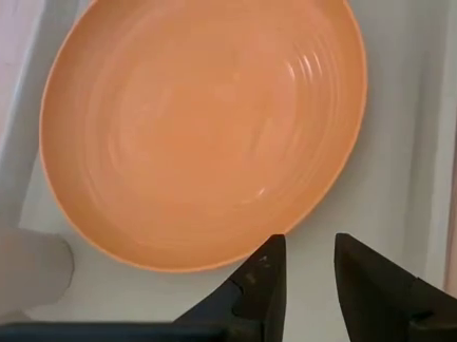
Relative to my fingertips, how far to the side is the plate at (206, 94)? Use mm. Leave out the unit. Count right as positive.

-68

how far ahead of the gripper tips is the plate along its axis
Use mm. Leave out the unit.

187

